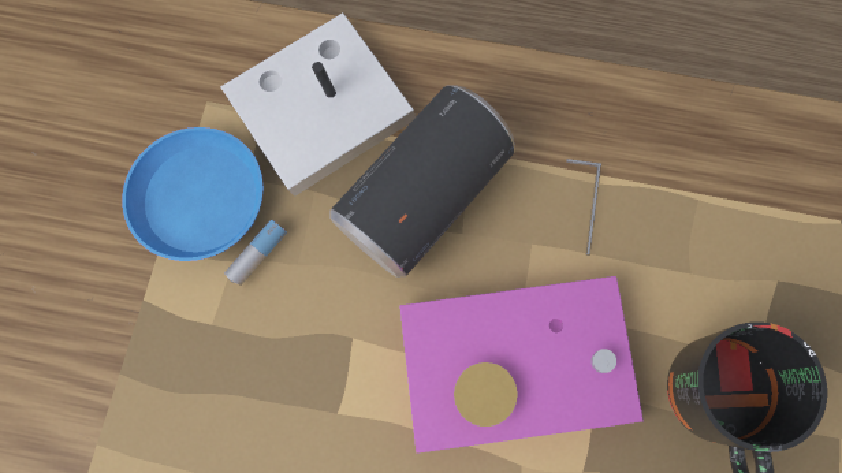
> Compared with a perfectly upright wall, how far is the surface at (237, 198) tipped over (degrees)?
90 degrees
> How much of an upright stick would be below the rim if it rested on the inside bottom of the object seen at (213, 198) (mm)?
12 mm
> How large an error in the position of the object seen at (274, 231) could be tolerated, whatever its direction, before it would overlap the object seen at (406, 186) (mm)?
43 mm
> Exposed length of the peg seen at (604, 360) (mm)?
7 mm
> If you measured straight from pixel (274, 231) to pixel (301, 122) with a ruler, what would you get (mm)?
84 mm
